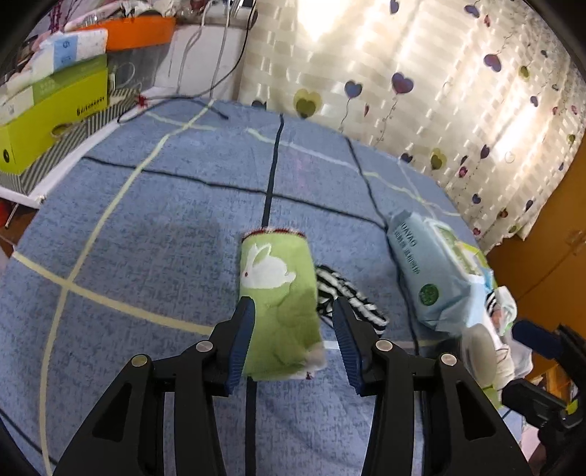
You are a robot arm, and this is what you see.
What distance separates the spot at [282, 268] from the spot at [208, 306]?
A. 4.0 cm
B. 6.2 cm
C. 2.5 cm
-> B. 6.2 cm
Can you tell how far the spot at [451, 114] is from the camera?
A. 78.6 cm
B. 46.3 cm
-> B. 46.3 cm
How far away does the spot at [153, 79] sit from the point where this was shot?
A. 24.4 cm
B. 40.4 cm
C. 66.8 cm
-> B. 40.4 cm
